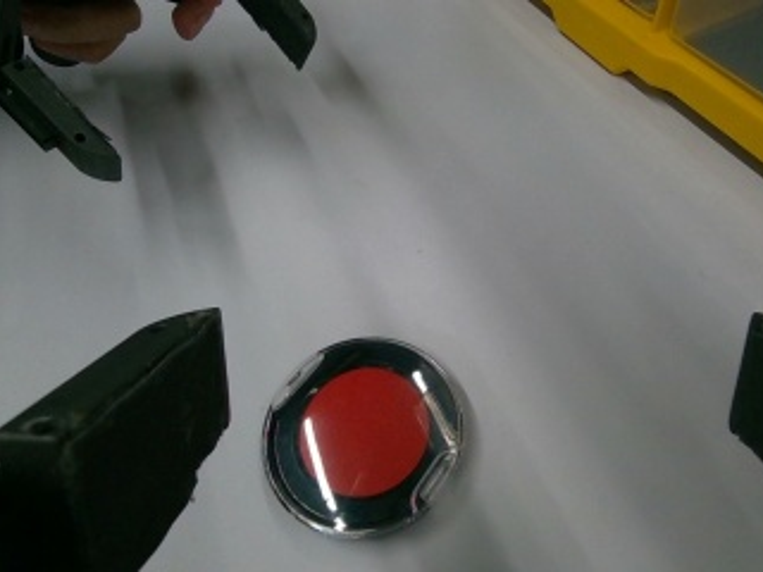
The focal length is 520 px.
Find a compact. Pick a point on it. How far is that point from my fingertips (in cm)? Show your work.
Where the fingertips would meet: pixel (466, 316), depth ~ 11.2 cm
Compact: pixel (361, 437), depth ~ 15.8 cm
Ahead = object depth - fingertip depth = 15.8 - 11.2 = 4.6 cm
Right of the fingertips ~ -2.9 cm
Down from the fingertips ~ 4.0 cm
Distance = sqrt(ahead**2 + right**2 + down**2) = sqrt(4.6**2 + (-2.9)**2 + 4.0**2) = 6.8 cm
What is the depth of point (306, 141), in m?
0.25
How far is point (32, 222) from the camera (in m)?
0.24
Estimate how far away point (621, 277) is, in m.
0.19
